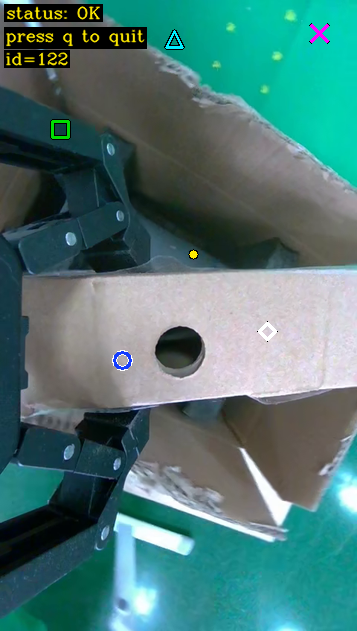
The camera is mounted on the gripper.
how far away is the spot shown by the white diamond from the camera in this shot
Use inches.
5.0

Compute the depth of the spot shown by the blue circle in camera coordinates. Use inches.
4.7

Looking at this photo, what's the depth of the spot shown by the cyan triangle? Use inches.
18.7

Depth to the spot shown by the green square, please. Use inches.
3.2

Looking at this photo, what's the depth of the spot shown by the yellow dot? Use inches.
19.7

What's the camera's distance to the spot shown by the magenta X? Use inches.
19.3

